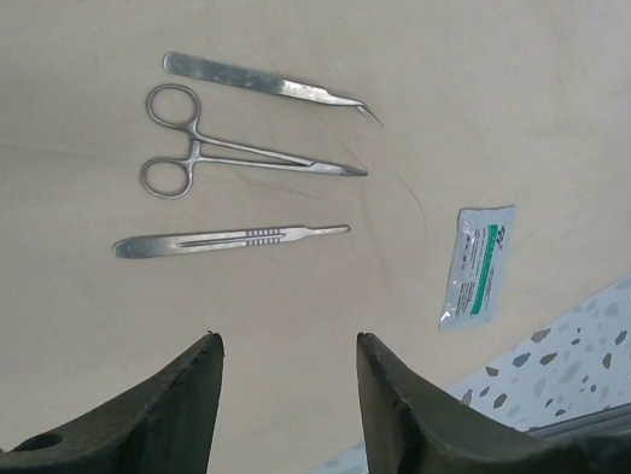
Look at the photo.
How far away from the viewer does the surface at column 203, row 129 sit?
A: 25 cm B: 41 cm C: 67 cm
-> A
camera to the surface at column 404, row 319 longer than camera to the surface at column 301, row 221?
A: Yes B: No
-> A
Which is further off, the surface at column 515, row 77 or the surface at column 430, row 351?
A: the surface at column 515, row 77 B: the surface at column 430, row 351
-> B
